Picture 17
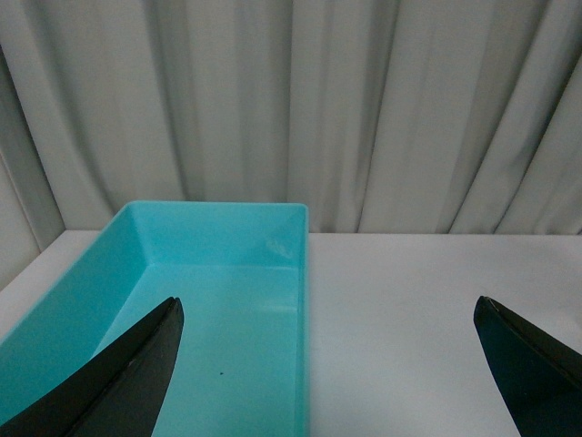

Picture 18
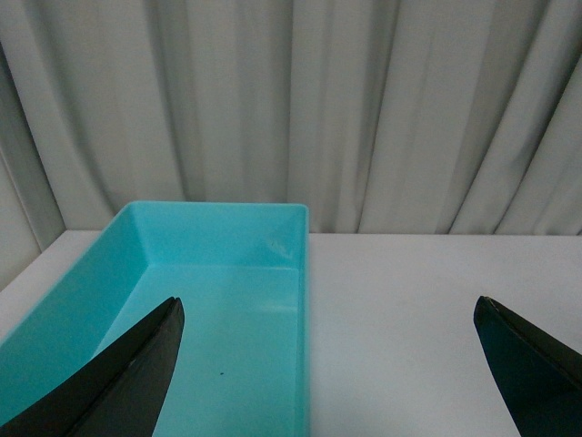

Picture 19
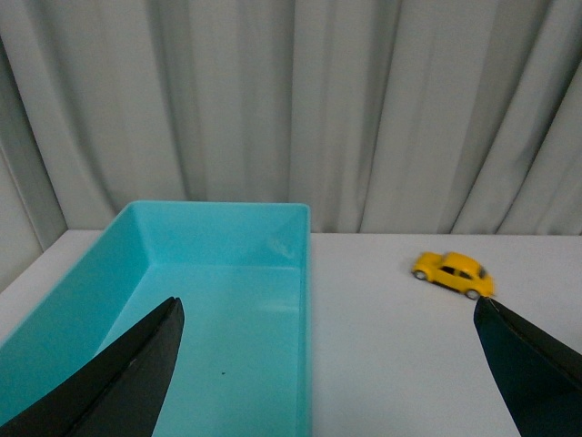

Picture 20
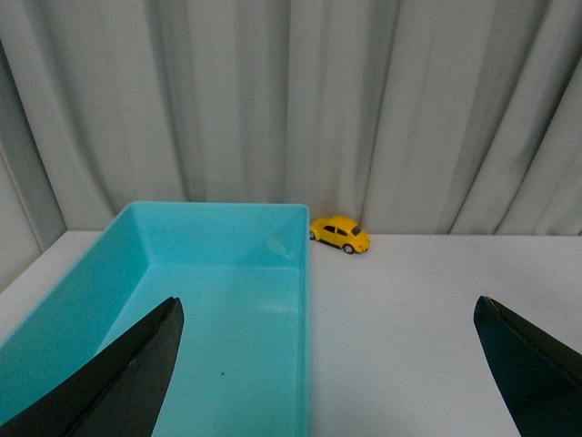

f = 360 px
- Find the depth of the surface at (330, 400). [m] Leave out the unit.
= 0.355
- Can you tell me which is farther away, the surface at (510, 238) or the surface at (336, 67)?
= surface at (510, 238)
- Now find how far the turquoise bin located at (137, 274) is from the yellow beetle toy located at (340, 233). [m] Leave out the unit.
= 0.298
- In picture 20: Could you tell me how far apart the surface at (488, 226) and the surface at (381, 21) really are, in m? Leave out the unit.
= 0.372
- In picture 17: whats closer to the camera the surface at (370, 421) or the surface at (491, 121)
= surface at (370, 421)
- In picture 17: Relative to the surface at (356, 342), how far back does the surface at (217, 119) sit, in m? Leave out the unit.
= 0.079
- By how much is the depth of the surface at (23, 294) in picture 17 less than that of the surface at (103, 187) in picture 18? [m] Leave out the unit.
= 0.094
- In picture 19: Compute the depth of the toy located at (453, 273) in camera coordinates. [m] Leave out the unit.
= 0.480
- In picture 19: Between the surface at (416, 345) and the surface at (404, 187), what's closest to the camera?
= surface at (416, 345)
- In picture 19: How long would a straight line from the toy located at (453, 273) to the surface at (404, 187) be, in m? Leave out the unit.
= 0.148
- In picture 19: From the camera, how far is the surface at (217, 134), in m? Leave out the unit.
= 0.508
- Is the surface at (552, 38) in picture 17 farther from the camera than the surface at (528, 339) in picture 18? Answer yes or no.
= Yes
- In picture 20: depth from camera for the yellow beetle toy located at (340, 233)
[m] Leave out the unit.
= 0.559
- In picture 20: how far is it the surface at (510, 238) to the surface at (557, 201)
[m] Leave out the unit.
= 0.088
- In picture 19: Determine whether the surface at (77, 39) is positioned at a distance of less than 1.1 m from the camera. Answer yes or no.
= Yes
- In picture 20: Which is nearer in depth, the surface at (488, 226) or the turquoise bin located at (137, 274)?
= turquoise bin located at (137, 274)
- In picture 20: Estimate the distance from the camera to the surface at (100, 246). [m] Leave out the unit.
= 0.414
